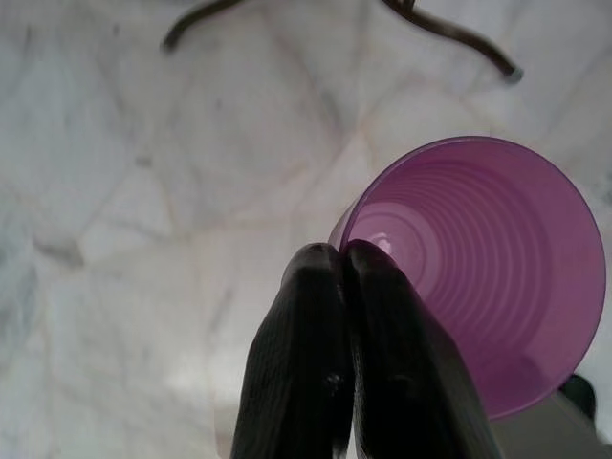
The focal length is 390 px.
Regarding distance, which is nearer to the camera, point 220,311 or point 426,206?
point 426,206

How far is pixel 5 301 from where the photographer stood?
79.1cm

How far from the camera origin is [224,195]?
0.717 meters

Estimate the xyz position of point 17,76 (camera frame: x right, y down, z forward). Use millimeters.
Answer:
(-633, -330, 842)

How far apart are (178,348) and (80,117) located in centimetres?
52.6

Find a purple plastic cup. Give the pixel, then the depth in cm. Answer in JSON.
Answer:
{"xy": [497, 268], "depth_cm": 13.9}

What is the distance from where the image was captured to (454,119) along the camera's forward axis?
67.2cm

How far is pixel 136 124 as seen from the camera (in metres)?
0.794

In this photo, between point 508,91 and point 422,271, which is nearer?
point 422,271

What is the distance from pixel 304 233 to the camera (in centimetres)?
68.6

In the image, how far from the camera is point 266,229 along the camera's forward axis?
0.696 m

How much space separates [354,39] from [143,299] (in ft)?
2.057

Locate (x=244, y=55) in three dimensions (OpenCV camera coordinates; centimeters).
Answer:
(-13.1, -34.9, 78.4)

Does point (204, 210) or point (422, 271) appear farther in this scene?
point (204, 210)

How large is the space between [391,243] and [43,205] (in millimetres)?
873

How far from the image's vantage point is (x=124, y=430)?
72.9 cm

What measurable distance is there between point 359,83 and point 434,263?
0.615m

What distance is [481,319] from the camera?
0.456 ft
